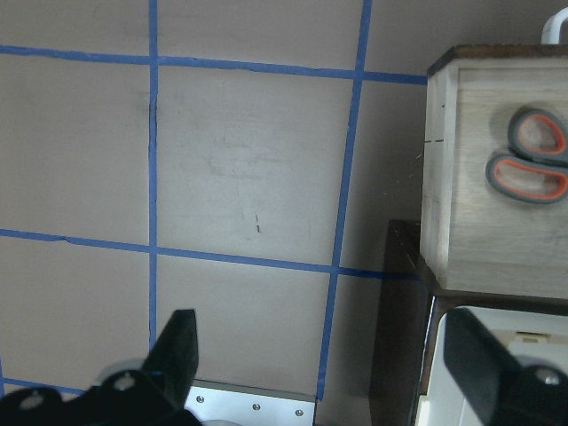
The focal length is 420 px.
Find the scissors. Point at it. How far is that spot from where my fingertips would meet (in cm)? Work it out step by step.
Where the fingertips would meet: pixel (321, 312), depth ≈ 15.9 cm
Scissors: pixel (531, 173), depth ≈ 36.2 cm
Ahead = object depth - fingertip depth = 36.2 - 15.9 = 20.3 cm
Right of the fingertips ≈ 19.8 cm
Down from the fingertips ≈ -7.2 cm
Straight-line distance = √(ahead² + right² + down²) = √(20.3² + 19.8² + (-7.2)²) = 29.3 cm
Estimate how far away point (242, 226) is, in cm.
52.4
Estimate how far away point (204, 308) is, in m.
0.56
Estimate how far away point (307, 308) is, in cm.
54.2
